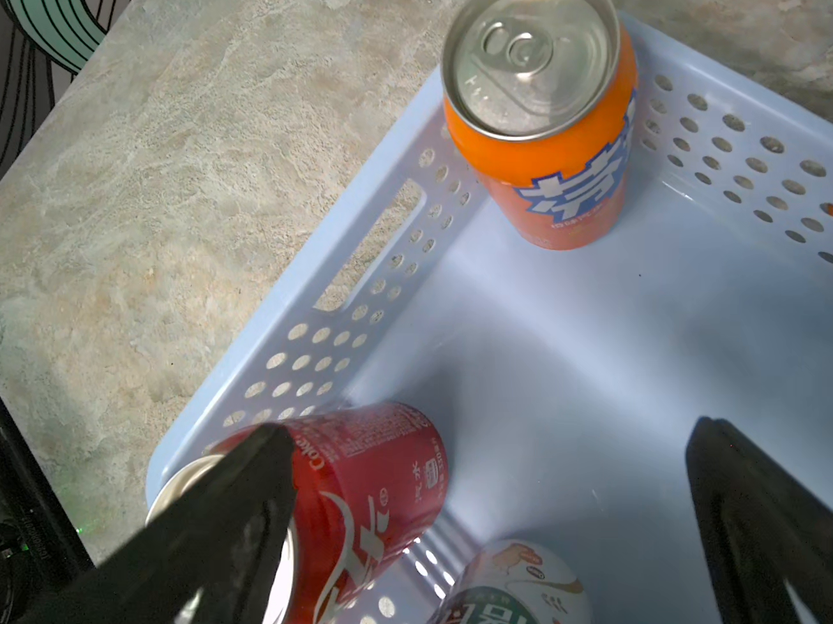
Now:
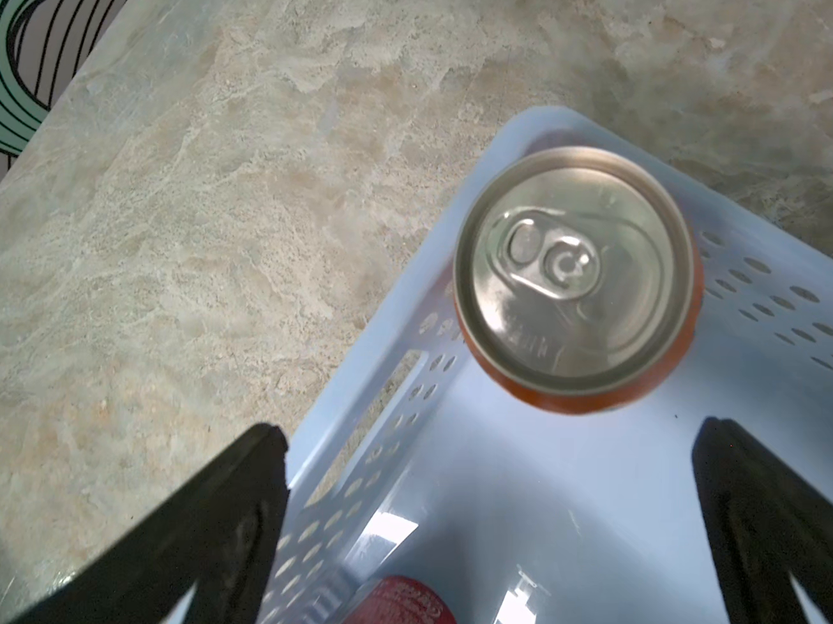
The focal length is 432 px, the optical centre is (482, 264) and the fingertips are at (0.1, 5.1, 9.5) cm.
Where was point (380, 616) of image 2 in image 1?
[375, 416]
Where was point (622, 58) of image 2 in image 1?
out of view
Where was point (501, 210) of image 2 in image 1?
[479, 22]
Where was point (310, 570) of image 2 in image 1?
[320, 386]
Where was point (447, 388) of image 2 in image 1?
[443, 251]
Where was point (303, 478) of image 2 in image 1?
[307, 285]
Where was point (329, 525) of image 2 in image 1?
[338, 343]
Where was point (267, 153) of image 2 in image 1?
[298, 61]
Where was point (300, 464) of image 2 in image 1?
[304, 276]
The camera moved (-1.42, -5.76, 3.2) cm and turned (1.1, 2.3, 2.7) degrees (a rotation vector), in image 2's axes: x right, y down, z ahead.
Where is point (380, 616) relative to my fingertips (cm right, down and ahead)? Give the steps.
Same point in image 1: (375, 416)
Lens distortion: small
With the camera's turn undone = (375, 416) rotated by (-1.1, -2.3, -2.7) degrees = (363, 432)
Parallax in y = 432 - 616 = -184 px
Pixels from centre = 432 - 264 = 168 px
Depth = (focal length * move down - pixels from centre * move ahead) / parallax = (432 * (-5.76) - 168 * 3.2) / (-184) = (-2488.32 - 537.6) / (-184) = -3025.92 / (-184) = 16.4 cm
Right of the camera ≈ -4.0 cm
Down from the camera ≈ 12.5 cm
Offset = (right, down, depth) - fingertips = (-4.0, 12.5, 16.4) - (0.1, 5.1, 9.5) = (-4.1, 7.4, 6.9) cm
Between the fingers? no
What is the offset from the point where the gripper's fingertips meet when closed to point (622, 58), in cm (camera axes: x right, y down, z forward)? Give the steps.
Same point in image 1: out of view, so can't triangulate
Depth ≈ 23.7 cm
Right of the camera ≈ 7.7 cm
Down from the camera ≈ -10.6 cm
Offset = (right, down, depth) - fingertips = (7.7, -10.6, 23.7) - (0.1, 5.1, 9.5) = (7.6, -15.7, 14.2) cm
Between the fingers? no
